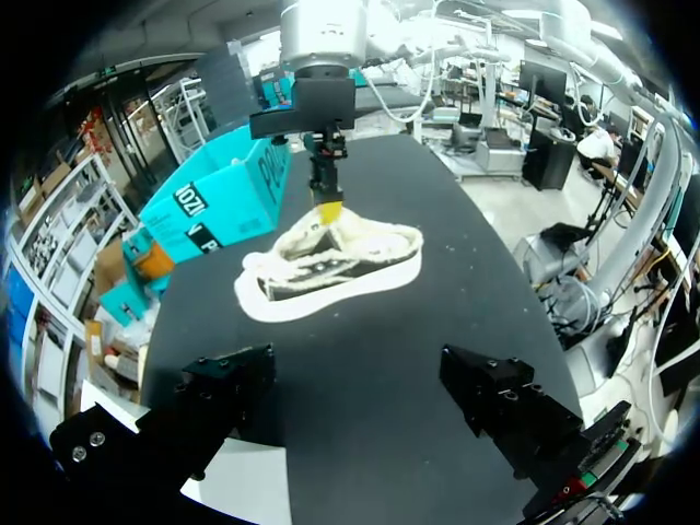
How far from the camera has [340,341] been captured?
0.274m

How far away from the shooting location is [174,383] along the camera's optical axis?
9.85 inches

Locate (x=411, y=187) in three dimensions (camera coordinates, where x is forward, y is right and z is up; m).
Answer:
(0.459, 0.116, 0.173)

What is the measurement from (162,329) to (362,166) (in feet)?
1.929

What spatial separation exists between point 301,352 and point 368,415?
0.113m

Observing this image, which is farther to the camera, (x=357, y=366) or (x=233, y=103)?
(x=233, y=103)

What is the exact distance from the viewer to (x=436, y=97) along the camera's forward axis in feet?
8.088

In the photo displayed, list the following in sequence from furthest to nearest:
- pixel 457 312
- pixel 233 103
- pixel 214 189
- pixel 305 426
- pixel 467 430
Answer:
pixel 233 103 → pixel 214 189 → pixel 457 312 → pixel 305 426 → pixel 467 430

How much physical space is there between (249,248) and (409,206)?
12.41 inches

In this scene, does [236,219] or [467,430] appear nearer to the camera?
[467,430]

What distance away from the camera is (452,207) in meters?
0.403

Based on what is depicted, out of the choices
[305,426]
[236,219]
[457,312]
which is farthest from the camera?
[236,219]

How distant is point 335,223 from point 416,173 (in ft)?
1.060

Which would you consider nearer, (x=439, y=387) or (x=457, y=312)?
(x=439, y=387)

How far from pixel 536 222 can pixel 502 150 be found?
689 mm

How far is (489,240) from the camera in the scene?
1.114 ft

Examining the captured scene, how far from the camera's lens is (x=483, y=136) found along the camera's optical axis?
61.06 inches

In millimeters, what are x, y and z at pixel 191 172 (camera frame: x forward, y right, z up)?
(501, -478, 281)

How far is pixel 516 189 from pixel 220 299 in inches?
86.96

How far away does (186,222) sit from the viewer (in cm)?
35.6

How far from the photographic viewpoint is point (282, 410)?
0.739ft

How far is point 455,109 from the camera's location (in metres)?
2.403

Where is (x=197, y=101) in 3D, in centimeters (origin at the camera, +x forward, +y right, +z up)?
(211.4, -237.4, 250.4)
